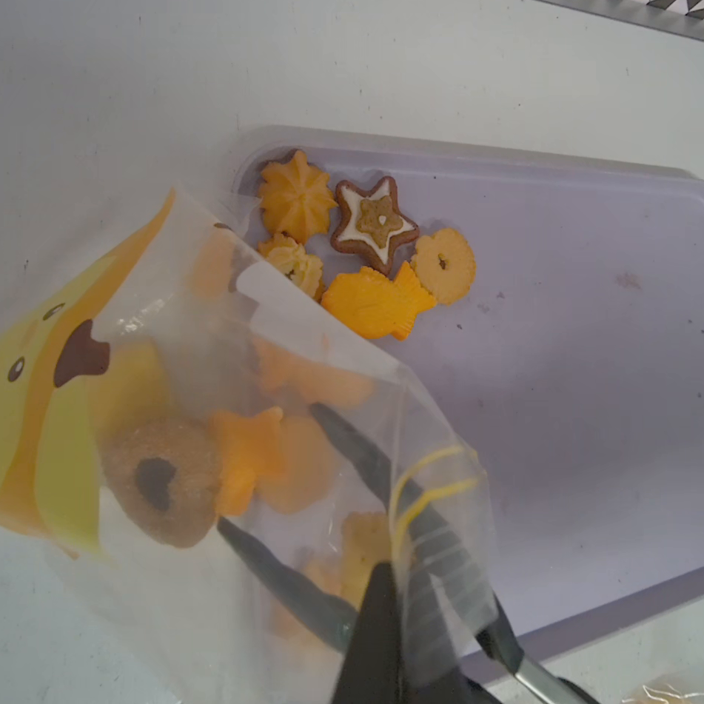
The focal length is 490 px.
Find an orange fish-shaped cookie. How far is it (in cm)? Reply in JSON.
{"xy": [371, 303], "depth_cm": 26.5}
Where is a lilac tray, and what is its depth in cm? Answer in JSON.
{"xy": [589, 368], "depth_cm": 33.8}
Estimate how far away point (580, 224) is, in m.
0.36
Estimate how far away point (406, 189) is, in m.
0.31
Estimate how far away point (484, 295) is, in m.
0.31
